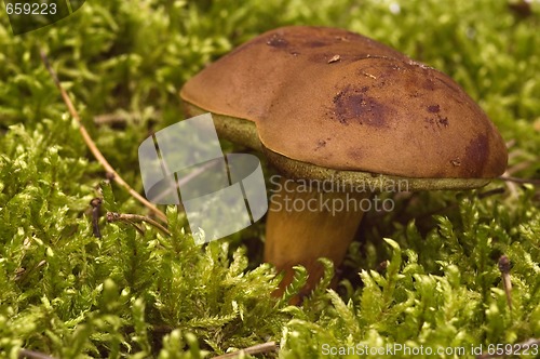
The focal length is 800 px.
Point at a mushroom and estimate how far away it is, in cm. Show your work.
Pixel: (342, 130)
Edge pixels: (184, 101), (504, 159)
Apparent size = √((504 - 184)² + (159 - 101)²) = 325 px
Real size ≈ 7.2 cm
Distance = focal length × real size / apparent size = 800 × 7.2 / 325 = 17.7 cm
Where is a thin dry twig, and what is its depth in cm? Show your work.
Pixel: (94, 146)
Edge pixels: (40, 49), (165, 222)
Apparent size = √((165 - 40)² + (222 - 49)²) = 213 px
Real size ≈ 6.0 cm
Distance = focal length × real size / apparent size = 800 × 6.0 / 213 = 22.5 cm
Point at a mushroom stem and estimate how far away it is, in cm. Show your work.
Pixel: (310, 228)
Edge pixels: (273, 293), (345, 189)
Apparent size = √((345 - 273)² + (293 - 189)²) = 126 px
Real size ≈ 3.1 cm
Distance = focal length × real size / apparent size = 800 × 3.1 / 126 = 19.7 cm
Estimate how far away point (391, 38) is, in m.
0.278
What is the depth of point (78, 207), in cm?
20.2
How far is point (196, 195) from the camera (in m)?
0.226
